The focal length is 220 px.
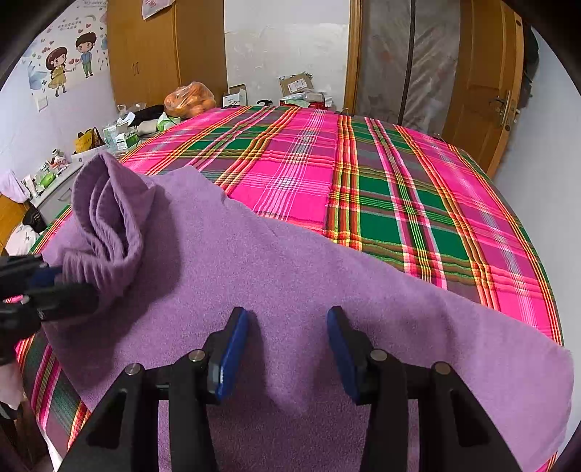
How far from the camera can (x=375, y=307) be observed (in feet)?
0.389

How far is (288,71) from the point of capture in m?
1.216

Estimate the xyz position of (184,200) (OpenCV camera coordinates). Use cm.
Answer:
(-9.5, -4.9, 18.3)

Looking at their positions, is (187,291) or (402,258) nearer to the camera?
(187,291)

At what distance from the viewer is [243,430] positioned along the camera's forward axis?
0.079 meters

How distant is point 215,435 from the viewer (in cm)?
7.6

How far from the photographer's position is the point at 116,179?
0.122 metres

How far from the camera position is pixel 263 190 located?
0.721 feet

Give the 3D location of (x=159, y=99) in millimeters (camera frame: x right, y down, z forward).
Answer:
(-867, -1042, 1038)

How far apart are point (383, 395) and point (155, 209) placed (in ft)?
0.686

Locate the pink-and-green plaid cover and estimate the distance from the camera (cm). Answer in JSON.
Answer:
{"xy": [399, 188], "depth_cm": 23.2}

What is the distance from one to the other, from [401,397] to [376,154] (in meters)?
0.330

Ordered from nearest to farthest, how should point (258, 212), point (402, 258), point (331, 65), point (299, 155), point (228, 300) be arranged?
point (228, 300) → point (402, 258) → point (258, 212) → point (299, 155) → point (331, 65)

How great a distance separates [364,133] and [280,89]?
4.619 feet

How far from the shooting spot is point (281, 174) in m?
0.243

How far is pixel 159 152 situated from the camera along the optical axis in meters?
0.320

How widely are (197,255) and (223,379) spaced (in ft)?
0.311

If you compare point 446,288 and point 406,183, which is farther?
point 406,183
